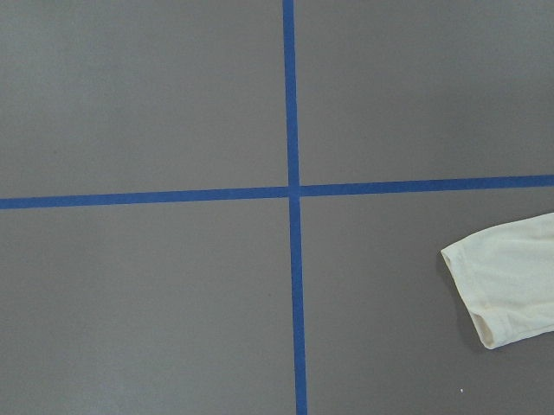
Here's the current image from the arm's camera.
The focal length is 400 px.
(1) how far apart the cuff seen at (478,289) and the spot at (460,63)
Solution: 19.8 centimeters
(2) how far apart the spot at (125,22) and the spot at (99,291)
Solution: 25.3 centimeters
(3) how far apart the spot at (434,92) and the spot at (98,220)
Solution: 32.7 centimeters
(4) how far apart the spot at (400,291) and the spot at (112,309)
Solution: 26.2 centimeters
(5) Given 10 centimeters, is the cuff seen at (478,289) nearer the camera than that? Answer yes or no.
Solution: no
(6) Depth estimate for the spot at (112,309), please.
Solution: 37.3 centimeters
